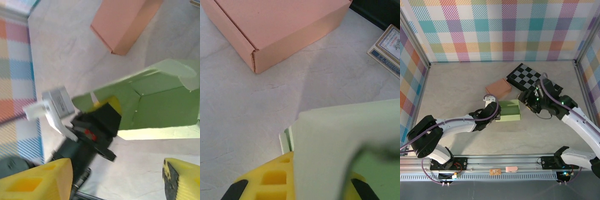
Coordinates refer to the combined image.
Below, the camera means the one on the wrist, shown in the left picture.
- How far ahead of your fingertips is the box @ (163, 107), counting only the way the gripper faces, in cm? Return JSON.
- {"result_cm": 19.6}
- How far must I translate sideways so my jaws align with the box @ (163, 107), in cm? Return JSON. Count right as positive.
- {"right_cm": 8.5}
